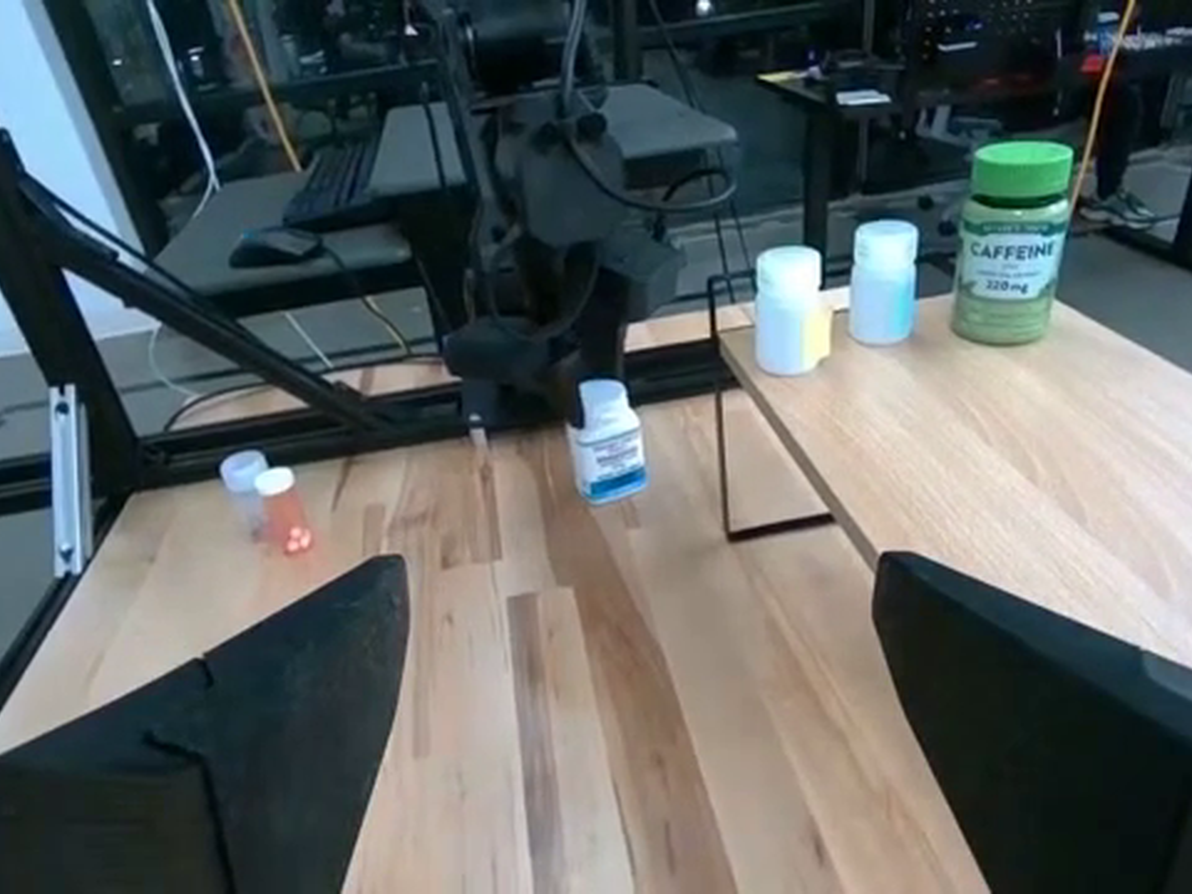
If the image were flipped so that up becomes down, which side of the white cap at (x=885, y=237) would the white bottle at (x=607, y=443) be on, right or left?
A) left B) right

A

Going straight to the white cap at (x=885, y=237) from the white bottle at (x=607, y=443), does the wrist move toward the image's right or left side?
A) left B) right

B

